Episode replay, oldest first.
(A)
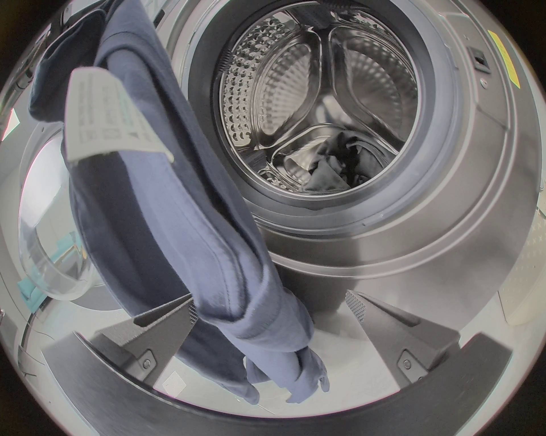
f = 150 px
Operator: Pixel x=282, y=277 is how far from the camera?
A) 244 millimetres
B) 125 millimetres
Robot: A)
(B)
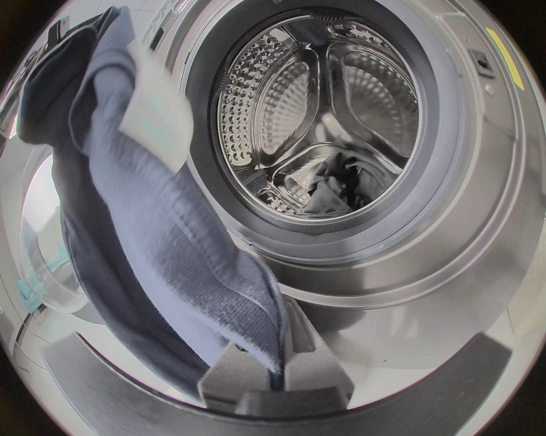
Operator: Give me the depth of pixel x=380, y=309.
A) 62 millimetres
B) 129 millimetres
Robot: B)
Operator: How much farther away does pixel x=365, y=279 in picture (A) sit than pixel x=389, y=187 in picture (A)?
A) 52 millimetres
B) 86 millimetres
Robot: A)
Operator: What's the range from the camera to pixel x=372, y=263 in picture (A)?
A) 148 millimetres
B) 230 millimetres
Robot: A)
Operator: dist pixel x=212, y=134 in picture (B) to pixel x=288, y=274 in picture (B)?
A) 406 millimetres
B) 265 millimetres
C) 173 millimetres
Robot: B)
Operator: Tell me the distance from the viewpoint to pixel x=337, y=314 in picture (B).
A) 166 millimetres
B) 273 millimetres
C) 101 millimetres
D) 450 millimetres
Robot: A)
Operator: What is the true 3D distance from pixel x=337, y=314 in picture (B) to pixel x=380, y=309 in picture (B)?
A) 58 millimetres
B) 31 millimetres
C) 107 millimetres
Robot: A)
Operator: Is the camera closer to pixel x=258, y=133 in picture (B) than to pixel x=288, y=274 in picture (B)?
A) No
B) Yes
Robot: A)
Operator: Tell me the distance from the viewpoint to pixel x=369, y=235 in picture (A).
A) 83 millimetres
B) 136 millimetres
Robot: B)
